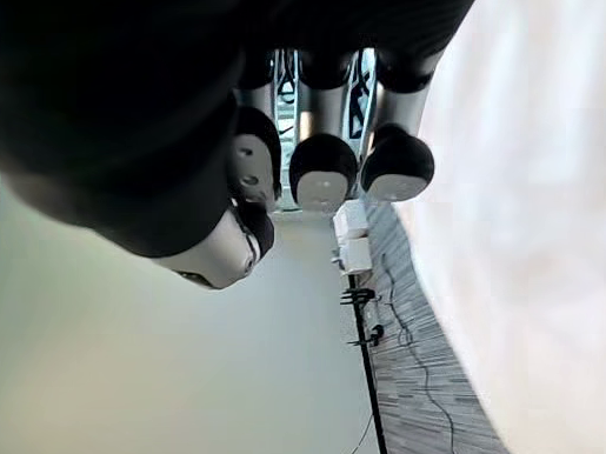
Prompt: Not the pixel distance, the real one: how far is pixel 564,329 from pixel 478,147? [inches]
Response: 6 inches.

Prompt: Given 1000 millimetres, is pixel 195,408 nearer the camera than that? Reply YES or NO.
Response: NO.

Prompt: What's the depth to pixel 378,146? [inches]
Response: 5 inches.

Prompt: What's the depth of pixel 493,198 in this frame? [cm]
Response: 28 centimetres.

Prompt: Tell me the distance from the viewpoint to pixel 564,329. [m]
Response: 0.23 metres.

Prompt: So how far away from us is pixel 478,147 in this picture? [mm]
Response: 298 millimetres.

